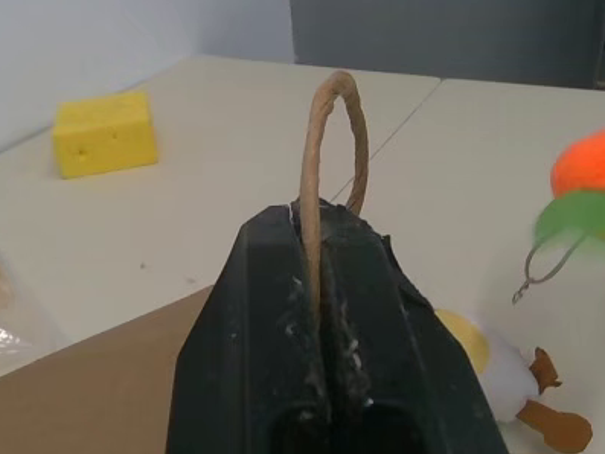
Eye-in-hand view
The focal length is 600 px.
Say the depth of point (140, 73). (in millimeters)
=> 838
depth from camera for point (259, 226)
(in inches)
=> 3.2
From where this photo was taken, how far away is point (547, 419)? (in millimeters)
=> 282
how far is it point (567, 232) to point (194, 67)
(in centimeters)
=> 69.4
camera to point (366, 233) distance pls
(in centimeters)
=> 8.0
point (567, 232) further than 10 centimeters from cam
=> Yes
